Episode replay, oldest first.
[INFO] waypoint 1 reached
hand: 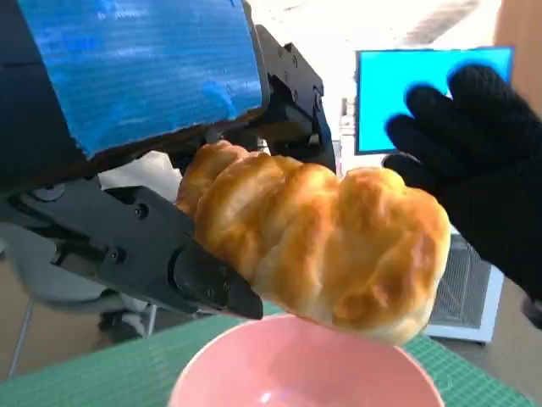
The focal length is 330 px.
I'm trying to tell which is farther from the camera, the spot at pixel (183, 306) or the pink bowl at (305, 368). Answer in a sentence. My answer is the pink bowl at (305, 368).
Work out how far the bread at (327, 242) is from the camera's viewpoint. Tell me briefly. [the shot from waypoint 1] Approximately 10.7cm.
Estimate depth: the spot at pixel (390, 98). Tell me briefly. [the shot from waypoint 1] About 100.6cm from the camera.
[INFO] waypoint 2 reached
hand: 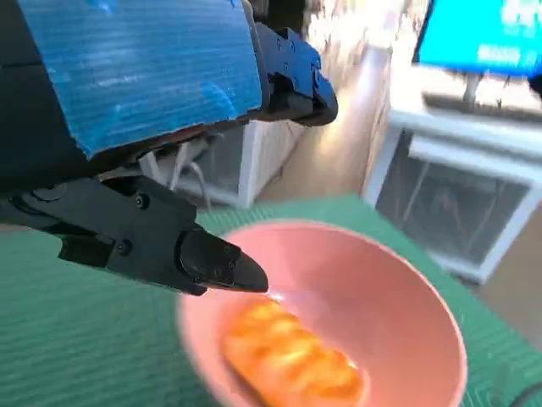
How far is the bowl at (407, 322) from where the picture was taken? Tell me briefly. 26.2cm.
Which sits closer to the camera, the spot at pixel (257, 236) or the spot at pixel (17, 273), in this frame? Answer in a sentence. Pretty sure it's the spot at pixel (257, 236).
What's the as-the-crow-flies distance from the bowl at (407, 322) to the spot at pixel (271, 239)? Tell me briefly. Just about 13.0cm.
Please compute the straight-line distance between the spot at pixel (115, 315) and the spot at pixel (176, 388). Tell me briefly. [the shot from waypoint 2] Roughly 9.8cm.
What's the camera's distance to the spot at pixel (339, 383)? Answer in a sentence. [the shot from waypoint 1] The spot at pixel (339, 383) sits about 30.1cm away.
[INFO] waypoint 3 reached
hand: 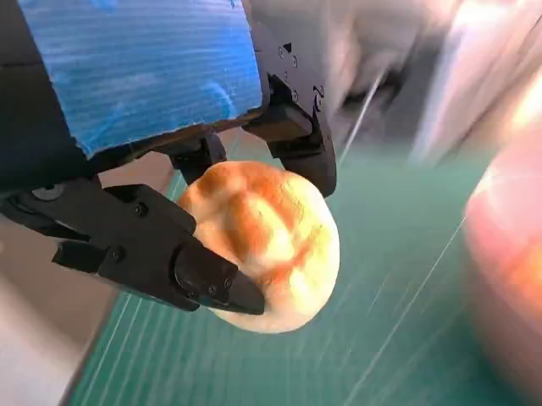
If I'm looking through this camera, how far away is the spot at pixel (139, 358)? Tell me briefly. Depth: 22.8cm.
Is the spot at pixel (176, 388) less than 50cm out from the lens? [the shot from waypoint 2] Yes.
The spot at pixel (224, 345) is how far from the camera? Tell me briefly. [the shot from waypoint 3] 23.9cm, roughly.
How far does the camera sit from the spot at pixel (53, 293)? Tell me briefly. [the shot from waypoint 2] Approximately 33.0cm.
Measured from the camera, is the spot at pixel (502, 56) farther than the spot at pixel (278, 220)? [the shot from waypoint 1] Yes.
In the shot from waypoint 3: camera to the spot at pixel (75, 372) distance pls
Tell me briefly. About 21.9cm.
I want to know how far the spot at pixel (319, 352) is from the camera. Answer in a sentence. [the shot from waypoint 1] It's about 31.7cm away.
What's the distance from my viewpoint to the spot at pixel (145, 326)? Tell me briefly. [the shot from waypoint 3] Somewhere near 24.9cm.
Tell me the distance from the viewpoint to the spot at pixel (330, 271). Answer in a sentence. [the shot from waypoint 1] Its depth is about 10.7cm.
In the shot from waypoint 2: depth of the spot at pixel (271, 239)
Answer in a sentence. I'd estimate 29.9cm.
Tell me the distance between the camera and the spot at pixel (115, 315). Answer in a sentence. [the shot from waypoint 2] It's roughly 31.8cm from the lens.
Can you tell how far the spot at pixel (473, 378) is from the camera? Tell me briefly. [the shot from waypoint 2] Roughly 31.3cm.
